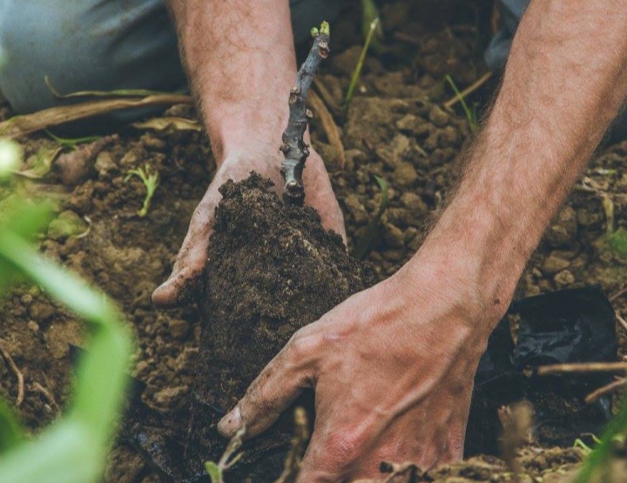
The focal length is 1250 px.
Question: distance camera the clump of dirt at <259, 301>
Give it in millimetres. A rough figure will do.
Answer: 765

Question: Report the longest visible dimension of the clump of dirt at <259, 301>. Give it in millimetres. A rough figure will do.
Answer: 170

